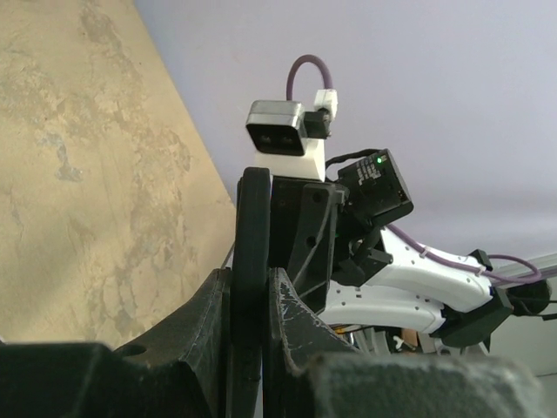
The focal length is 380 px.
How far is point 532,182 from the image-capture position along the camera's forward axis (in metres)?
0.700

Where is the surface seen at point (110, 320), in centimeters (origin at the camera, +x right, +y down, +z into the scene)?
(-17.4, 11.5, 37.9)

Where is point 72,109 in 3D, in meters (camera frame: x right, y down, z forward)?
(-0.237, -0.114, 0.423)

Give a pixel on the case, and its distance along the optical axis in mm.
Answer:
(251, 236), 131 mm

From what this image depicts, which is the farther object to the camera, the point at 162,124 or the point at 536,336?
the point at 536,336

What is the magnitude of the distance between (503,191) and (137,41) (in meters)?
0.710

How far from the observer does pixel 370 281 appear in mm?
436

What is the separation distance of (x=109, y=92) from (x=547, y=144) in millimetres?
729

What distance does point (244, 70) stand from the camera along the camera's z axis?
69.1cm

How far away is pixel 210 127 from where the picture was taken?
2.442ft

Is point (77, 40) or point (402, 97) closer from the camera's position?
point (77, 40)

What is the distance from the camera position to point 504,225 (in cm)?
74.2

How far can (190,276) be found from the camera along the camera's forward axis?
54.2 cm

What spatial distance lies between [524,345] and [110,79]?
3.395 m

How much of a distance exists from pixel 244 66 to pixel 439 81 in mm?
347

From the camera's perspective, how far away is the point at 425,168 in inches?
28.28

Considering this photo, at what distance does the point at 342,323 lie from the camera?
52.6 cm

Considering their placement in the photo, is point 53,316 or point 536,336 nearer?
point 53,316
